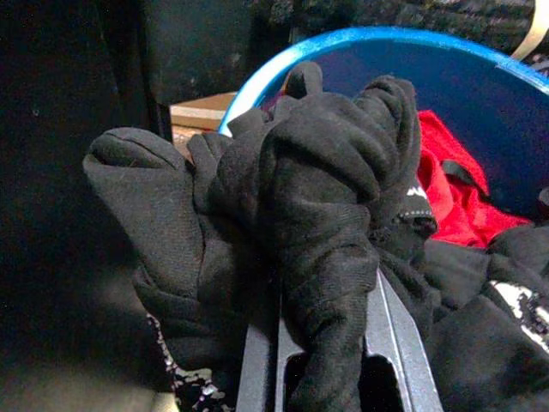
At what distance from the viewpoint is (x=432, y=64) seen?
11.75 inches

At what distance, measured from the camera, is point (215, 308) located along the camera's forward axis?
0.352ft

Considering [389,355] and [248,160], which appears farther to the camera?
[248,160]

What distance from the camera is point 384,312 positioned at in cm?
7.4

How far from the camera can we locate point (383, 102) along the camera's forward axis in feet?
0.325

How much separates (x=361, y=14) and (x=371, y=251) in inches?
10.22

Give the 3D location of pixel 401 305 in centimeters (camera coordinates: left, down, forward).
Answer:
(-2.7, 2.2, 7.6)

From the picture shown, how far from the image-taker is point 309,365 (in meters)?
0.066

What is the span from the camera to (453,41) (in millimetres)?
286

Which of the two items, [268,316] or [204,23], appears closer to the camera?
[268,316]

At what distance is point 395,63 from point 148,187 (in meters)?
0.257

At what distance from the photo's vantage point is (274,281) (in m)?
0.089

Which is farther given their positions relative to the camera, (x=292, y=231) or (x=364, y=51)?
(x=364, y=51)

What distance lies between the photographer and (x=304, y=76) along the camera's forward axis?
0.180m

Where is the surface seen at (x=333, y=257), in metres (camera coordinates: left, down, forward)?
(-0.011, 0.011, 0.072)

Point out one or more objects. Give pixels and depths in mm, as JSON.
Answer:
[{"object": "black garment", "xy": [317, 215], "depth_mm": 74}]

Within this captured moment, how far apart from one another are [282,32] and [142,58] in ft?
0.440

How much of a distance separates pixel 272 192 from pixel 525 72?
307mm
